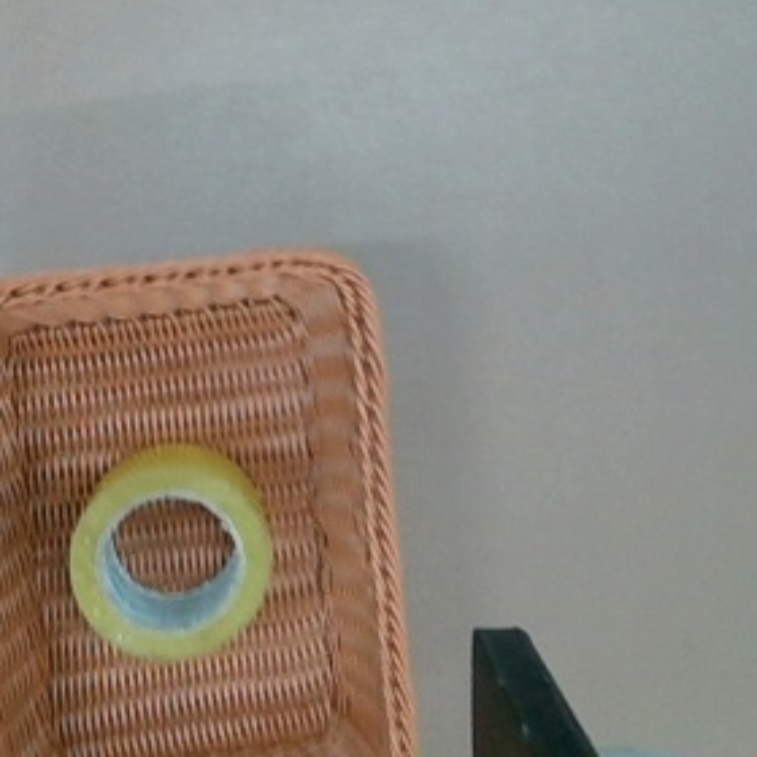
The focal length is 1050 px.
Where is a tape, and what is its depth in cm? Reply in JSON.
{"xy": [152, 623], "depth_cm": 58.5}
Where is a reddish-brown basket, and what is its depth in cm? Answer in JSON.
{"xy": [266, 750], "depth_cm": 62.7}
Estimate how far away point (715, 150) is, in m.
0.595
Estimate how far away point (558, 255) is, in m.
0.601
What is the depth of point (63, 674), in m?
0.620
